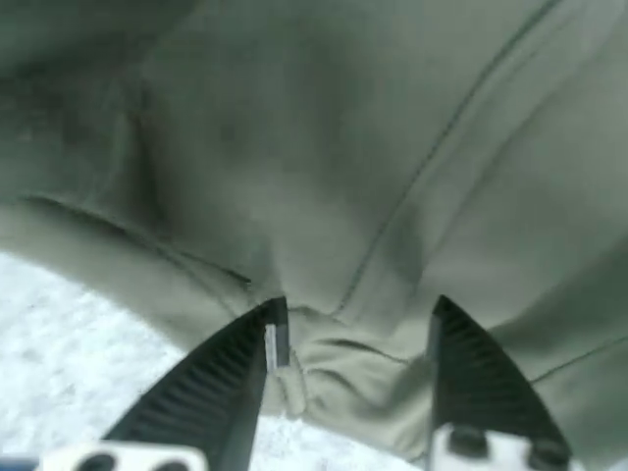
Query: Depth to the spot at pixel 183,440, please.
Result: ~0.079 metres
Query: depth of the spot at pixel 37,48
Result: ~0.101 metres
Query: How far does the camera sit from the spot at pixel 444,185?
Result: ~0.126 metres
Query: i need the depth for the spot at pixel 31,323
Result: ~0.140 metres
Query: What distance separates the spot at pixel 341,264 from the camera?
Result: ~0.135 metres
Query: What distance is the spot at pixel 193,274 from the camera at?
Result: ~0.132 metres
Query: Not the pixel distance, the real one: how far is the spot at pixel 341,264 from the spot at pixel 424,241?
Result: ~0.026 metres
